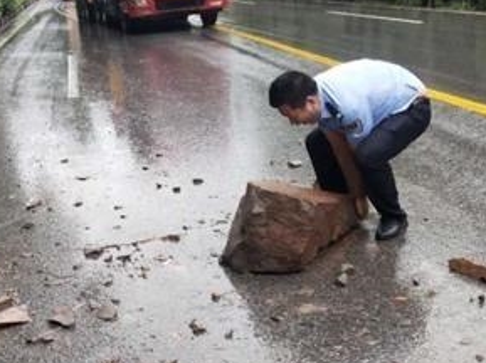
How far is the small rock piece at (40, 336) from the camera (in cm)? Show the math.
Edges: (26, 341), (55, 335)
Physical span: about 13.5 cm
Span in pixels = sqrt((55 - 26)^2 + (341 - 335)^2) = 30 px
Focal length: about 790 px
Depth = focal length * physical span / span in pixels = 790 * 13.5 / 30 = 355.5 cm
